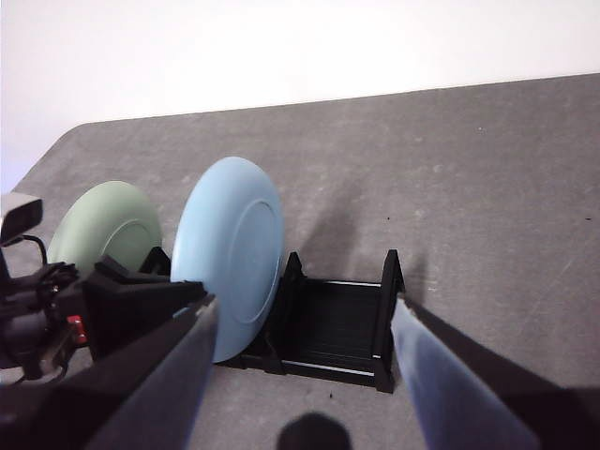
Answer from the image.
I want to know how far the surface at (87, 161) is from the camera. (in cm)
90.0

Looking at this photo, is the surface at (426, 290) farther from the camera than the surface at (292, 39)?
Nope

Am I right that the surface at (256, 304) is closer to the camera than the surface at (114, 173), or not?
Yep

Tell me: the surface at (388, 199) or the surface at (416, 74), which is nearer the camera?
surface at (388, 199)

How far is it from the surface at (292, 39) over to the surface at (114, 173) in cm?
43.1

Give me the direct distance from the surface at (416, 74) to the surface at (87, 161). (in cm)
68.6

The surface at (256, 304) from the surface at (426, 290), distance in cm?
20.3

